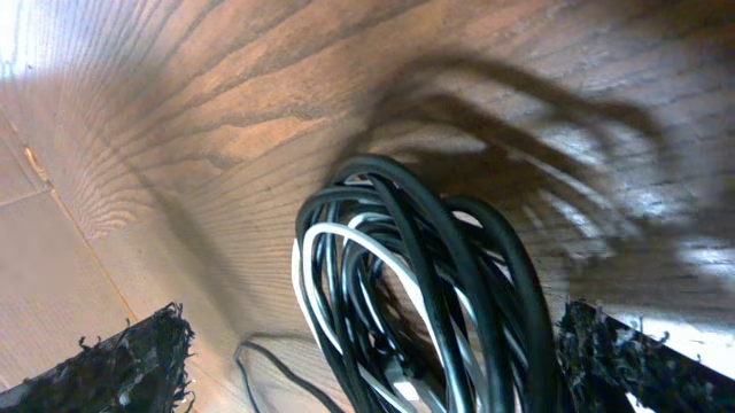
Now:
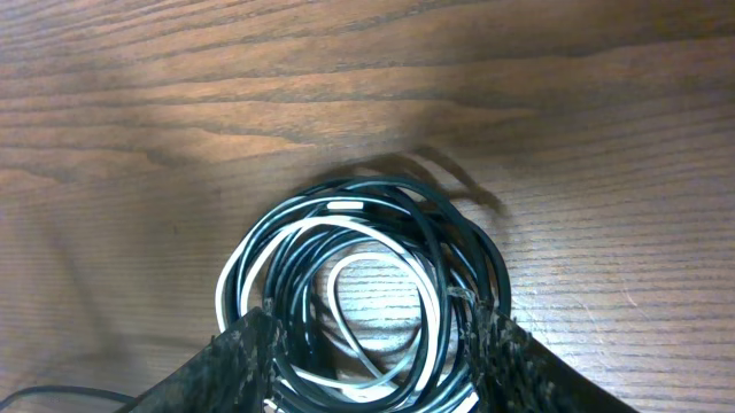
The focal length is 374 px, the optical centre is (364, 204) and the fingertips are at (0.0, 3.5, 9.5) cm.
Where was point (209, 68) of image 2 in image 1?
[204, 52]
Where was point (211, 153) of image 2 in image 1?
[247, 148]
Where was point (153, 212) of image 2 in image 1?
[237, 214]
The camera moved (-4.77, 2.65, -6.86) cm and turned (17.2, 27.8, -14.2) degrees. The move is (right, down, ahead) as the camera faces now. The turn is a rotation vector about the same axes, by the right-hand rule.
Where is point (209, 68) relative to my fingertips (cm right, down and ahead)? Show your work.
Match in image 1: (204, 52)
Lens distortion: small
Without the rotation = (204, 52) rotated by (-17.2, -27.8, 14.2) degrees = (-5, 72)
Disparity in x = -5 − 209 = -214 px
Pixels from centre = -5 − 364 = -369 px
Depth = (focal length × move right − pixels from centre × move ahead) ÷ disparity = (374 × (-4.77) − (-369) × (-6.86)) ÷ (-214) = (-1783.98 − 2531.34) ÷ (-214) = -4315.32 ÷ (-214) = 20.2 cm
Right of the camera = (x − centre x) × depth ÷ focal length = (209 − 364) × 20.2 ÷ 374 = -8.4 cm
Down from the camera = (y − centre y) × depth ÷ focal length = (68 − 204) × 20.2 ÷ 374 = -7.3 cm
Offset = (right, down, depth) − fingertips = (-8.4, -7.3, 20.2) − (0.0, 3.5, 9.5) = (-8.4, -10.8, 10.7) cm
Between the fingers? no
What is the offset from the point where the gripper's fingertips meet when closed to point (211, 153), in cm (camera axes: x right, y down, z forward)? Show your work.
Match in image 1: (247, 148)
Lens distortion: small
Without the rotation = (247, 148) rotated by (-17.2, -27.8, 14.2) degrees = (4, 199)
Disparity in x = 4 − 211 = -207 px
Pixels from centre = 4 − 364 = -360 px
Depth = (focal length × move right − pixels from centre × move ahead) ÷ disparity = (374 × (-4.77) − (-360) × (-6.86)) ÷ (-207) = (-1783.98 − 2469.6) ÷ (-207) = -4253.58 ÷ (-207) = 20.5 cm
Right of the camera = (x − centre x) × depth ÷ focal length = (211 − 364) × 20.5 ÷ 374 = -8.4 cm
Down from the camera = (y − centre y) × depth ÷ focal length = (153 − 204) × 20.5 ÷ 374 = -2.8 cm
Offset = (right, down, depth) − fingertips = (-8.4, -2.8, 20.5) − (0.0, 3.5, 9.5) = (-8.4, -6.3, 11.0) cm
Between the fingers? no
